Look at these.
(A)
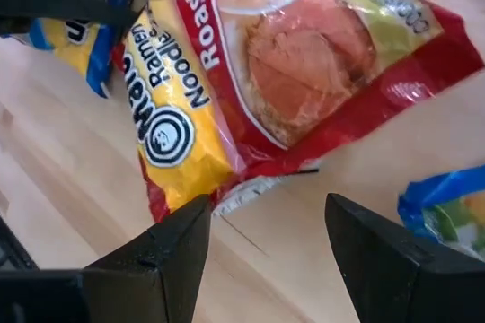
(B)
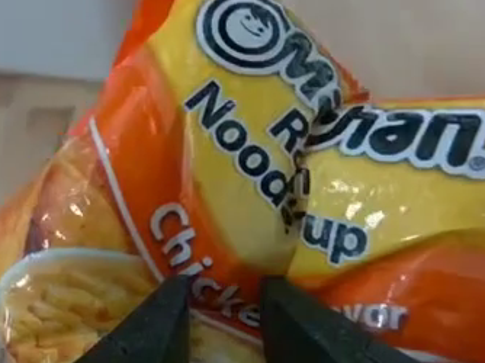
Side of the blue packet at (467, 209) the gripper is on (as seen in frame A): left
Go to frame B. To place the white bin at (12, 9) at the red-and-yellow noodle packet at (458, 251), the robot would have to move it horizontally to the right in the image.
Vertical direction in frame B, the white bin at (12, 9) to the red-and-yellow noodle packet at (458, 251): down.
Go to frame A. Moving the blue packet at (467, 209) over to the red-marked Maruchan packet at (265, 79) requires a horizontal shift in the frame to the left.
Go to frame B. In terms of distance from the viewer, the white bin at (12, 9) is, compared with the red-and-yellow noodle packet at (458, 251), farther.
